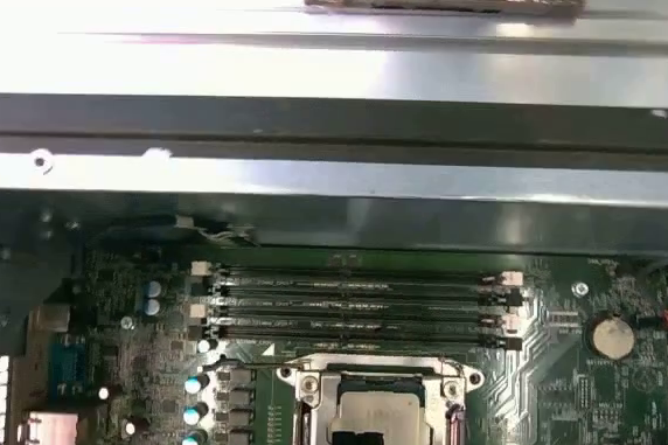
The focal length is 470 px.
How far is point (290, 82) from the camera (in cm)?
26.9
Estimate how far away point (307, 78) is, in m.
0.27
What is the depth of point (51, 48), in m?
0.27
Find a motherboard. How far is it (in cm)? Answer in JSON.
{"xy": [196, 361], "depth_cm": 23.4}
